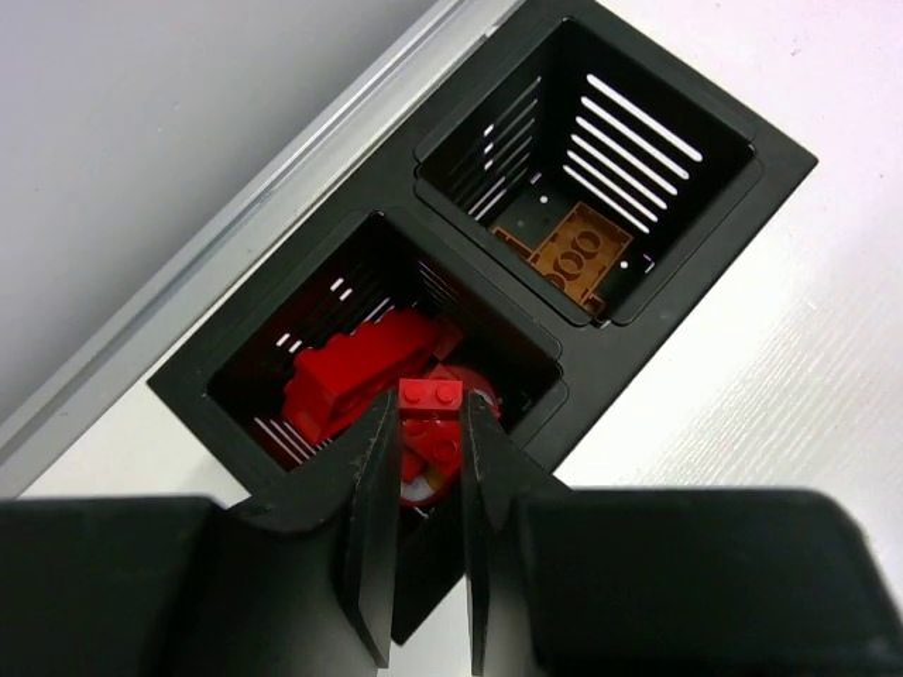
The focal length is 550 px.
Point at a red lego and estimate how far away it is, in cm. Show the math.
Position in the image: (425, 398)
Opposite edges: (400, 398), (462, 398)
Apparent size = 462 - 400 = 62 px
True size ~ 1.5 cm
Distance = focal length * true size / apparent size = 550 * 1.5 / 62 = 13.3 cm
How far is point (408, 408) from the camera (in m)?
0.131
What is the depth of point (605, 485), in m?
0.274
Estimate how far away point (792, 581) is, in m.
0.031
